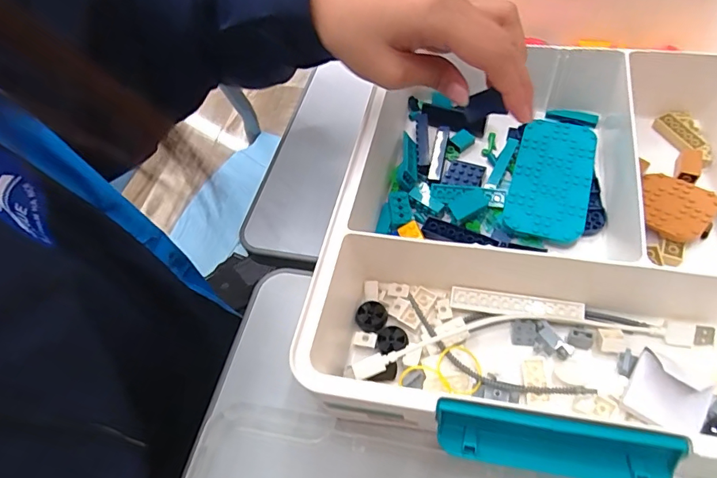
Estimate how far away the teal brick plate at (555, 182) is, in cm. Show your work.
Edge pixels: (566, 122), (540, 240)
Physical size ≈ 10.1 cm
Apparent size = √((566 − 540)² + (240 − 122)²) = 121 px
Focal length ≈ 460 px
Distance = focal length × physical size ÷ apparent size = 460 × 10.1 ÷ 121 = 38.4 cm
